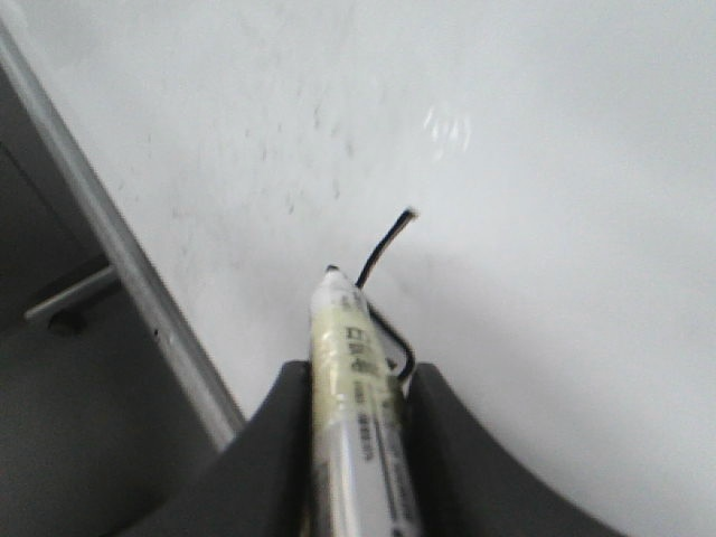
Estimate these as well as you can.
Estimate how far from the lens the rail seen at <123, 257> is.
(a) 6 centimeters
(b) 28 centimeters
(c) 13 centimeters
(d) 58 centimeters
(b)
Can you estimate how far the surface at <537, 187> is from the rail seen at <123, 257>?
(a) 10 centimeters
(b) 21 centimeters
(b)
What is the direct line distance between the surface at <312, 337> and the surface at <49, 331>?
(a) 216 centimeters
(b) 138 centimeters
(b)
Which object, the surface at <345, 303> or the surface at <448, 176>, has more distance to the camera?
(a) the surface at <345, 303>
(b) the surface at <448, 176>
(b)
